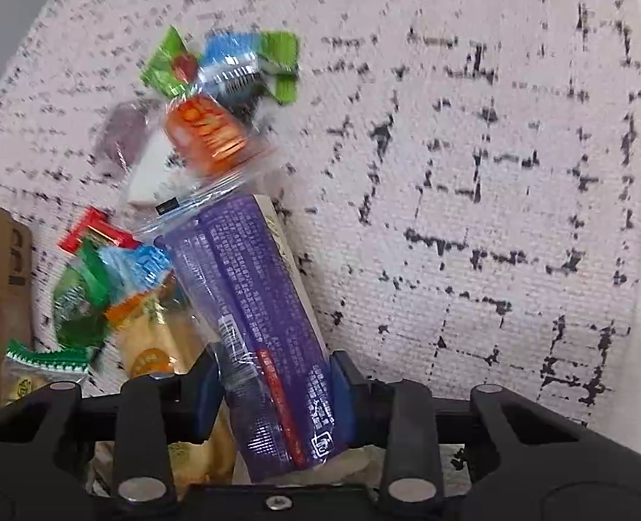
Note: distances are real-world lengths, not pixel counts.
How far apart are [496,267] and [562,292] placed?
0.090 ft

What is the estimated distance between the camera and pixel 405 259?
7.01 inches

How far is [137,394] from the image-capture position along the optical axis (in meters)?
0.09

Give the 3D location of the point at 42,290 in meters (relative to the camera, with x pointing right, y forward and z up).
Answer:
(-0.192, 0.278, -0.022)

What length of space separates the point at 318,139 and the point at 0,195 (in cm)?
32.6

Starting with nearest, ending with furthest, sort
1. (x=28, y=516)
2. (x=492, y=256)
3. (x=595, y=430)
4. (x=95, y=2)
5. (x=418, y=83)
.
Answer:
(x=28, y=516) → (x=595, y=430) → (x=492, y=256) → (x=418, y=83) → (x=95, y=2)

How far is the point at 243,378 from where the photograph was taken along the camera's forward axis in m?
0.13

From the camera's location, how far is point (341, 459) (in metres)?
0.13

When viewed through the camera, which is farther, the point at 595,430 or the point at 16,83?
the point at 16,83

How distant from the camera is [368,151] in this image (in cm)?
19.8

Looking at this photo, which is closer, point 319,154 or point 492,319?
point 492,319

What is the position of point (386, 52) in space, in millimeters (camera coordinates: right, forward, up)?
(35, 212, 103)

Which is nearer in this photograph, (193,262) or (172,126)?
(193,262)

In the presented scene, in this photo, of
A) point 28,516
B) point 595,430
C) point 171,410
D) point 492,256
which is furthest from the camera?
point 492,256

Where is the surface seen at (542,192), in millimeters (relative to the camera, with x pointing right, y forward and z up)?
(88, 166, 26)

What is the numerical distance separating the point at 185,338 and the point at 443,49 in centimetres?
17.8

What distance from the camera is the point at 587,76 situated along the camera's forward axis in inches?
6.66

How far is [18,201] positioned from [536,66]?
1.275 feet

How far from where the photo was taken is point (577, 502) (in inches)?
1.99

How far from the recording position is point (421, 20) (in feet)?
0.69

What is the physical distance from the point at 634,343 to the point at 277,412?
12.9cm

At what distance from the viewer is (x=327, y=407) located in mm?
130

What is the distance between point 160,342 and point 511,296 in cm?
13.9
